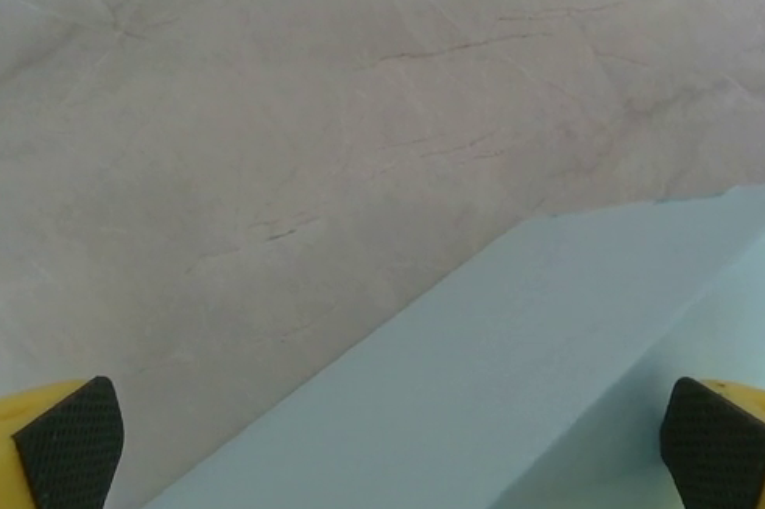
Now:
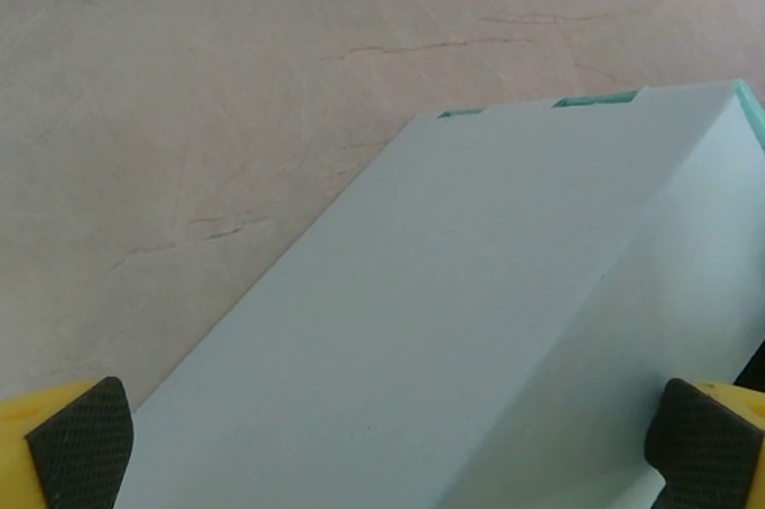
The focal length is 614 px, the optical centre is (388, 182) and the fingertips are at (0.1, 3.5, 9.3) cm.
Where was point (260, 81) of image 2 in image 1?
[302, 95]
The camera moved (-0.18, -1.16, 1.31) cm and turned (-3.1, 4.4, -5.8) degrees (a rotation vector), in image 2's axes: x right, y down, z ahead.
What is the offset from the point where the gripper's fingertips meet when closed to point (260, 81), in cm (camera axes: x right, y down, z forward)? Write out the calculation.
Same point in image 1: (302, 95)
Lens distortion: small
Without the rotation = (302, 95) rotated by (3.1, -4.4, 5.8) degrees = (264, 49)
Shift in y = 49 - 81 = -32 px
Pixels from centre = 49 - 182 = -133 px
Depth = (focal length × move down - pixels from centre × move ahead) / shift = (614 × (-1.16) - (-133) × 1.31) / (-32) = (-712.24 - (-174.23)) / (-32) = -538.01 / (-32) = 16.8 cm
Right of the camera = (x - centre x) × depth / focal length = (260 - 388) × 16.8 / 614 = -3.5 cm
Down from the camera = (y - centre y) × depth / focal length = (81 - 182) × 16.8 / 614 = -2.8 cm
Offset = (right, down, depth) - fingertips = (-3.5, -2.8, 16.8) - (0.1, 3.5, 9.3) = (-3.6, -6.3, 7.5) cm
Is that point where the fingertips would close? no
